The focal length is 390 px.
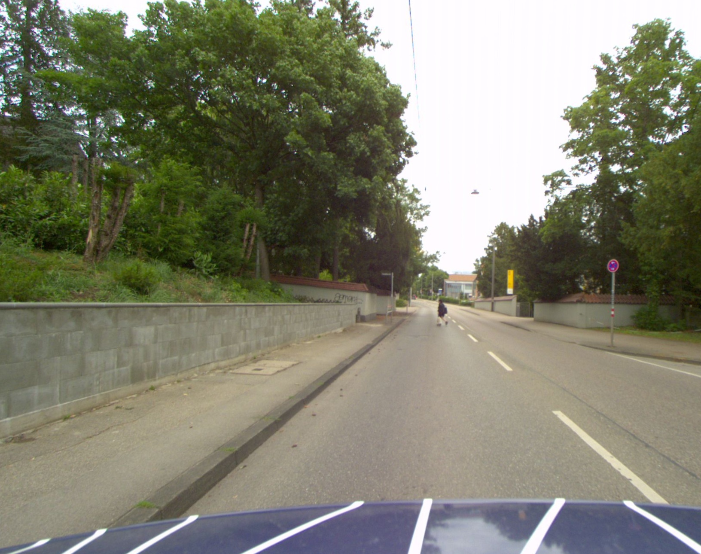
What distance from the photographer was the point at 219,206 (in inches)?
519

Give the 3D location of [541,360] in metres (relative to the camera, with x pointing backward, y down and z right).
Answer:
(-9.51, 2.21, 5.12)

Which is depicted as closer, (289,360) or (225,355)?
(225,355)

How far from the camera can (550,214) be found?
20901 millimetres

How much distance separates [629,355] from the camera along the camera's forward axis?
10.3 m

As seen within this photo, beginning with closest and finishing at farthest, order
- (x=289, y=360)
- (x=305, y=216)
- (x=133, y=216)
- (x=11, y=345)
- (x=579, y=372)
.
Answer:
(x=11, y=345) → (x=579, y=372) → (x=289, y=360) → (x=133, y=216) → (x=305, y=216)

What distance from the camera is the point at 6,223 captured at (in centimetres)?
853

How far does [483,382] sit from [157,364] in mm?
5422

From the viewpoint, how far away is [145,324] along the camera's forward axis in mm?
6022

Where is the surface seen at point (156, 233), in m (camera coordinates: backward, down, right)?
(-11.01, -1.01, -4.62)

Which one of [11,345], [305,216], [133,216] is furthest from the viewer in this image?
[305,216]

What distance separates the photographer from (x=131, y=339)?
5.79 meters

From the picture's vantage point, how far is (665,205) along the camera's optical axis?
10641 mm

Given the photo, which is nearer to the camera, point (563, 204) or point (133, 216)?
point (133, 216)

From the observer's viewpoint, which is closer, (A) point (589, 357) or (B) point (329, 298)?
(A) point (589, 357)

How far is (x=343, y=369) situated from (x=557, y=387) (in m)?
4.49

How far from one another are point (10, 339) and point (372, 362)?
289 inches

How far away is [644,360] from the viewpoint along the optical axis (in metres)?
9.75

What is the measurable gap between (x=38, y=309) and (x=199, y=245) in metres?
6.99

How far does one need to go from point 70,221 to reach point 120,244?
0.96 meters

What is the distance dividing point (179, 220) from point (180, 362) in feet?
17.5

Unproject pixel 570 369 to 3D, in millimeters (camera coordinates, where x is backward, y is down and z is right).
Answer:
(-8110, 2125, 5105)

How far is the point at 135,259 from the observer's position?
33.2 ft
